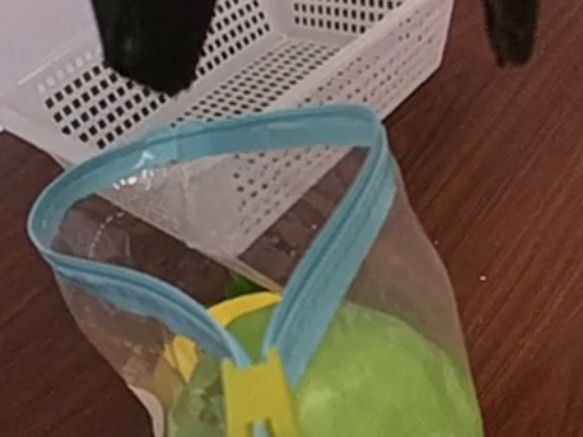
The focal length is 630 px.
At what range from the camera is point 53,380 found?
1.199 feet

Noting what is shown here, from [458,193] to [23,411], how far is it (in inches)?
12.34

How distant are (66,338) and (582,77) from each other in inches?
17.64

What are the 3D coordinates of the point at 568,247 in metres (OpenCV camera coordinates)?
(0.166, 0.018, 0.352)

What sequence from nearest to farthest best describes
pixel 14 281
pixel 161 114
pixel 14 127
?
pixel 14 127
pixel 14 281
pixel 161 114

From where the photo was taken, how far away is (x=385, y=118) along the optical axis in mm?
494

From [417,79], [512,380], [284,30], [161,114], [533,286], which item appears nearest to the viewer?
[512,380]

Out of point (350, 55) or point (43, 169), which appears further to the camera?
point (43, 169)

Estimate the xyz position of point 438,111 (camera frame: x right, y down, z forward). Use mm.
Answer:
(117, -85, 486)

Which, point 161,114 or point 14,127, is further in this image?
point 161,114

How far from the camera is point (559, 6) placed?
58.1cm

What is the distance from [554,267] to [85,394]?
28.5 centimetres

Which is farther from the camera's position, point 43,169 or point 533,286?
point 43,169

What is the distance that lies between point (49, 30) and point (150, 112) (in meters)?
0.252

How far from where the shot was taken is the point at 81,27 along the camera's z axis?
71.8 cm

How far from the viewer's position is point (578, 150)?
41.4 centimetres

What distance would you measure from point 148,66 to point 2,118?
390mm

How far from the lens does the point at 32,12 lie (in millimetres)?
666

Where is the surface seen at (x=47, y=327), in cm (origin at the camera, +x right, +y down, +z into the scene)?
(-16.6, 7.5, 40.2)

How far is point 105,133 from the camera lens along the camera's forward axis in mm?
522

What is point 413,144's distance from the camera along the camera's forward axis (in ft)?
1.508

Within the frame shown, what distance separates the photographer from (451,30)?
23.07 inches

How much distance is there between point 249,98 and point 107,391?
30.1 cm
